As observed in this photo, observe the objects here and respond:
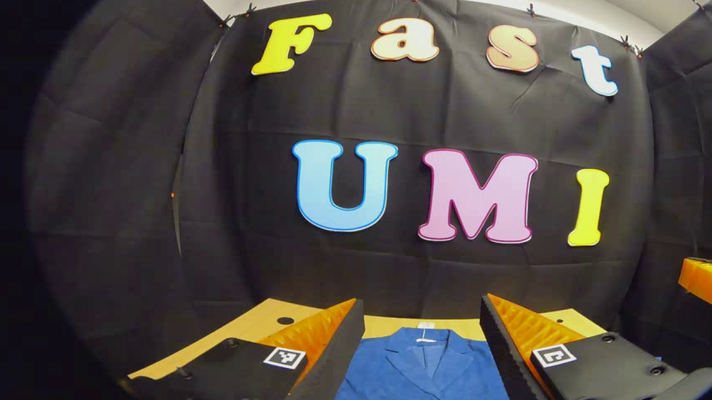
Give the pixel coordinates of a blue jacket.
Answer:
(419, 398)

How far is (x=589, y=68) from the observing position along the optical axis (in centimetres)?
56.9

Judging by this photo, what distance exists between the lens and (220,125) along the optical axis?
0.92 m

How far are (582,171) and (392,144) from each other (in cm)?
63.7

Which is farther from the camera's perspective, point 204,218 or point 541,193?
point 204,218

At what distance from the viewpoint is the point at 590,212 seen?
0.61 metres

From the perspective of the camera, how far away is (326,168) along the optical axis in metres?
0.83

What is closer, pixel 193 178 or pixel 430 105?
pixel 430 105

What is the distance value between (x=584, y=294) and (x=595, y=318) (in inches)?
6.74

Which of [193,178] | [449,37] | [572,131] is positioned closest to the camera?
[572,131]

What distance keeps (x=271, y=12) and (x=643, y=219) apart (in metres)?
1.89

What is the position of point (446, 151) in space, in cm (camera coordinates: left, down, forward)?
(-26.4, -16.6, 74.0)

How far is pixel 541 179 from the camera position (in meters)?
0.67

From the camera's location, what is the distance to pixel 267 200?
0.89m

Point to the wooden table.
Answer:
[269, 316]

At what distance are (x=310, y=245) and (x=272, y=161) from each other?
0.34 m

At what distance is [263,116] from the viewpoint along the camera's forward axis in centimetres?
87.3

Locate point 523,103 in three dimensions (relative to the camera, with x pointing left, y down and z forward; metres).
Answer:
(-0.520, -0.355, 0.672)

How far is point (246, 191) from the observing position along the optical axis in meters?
0.91
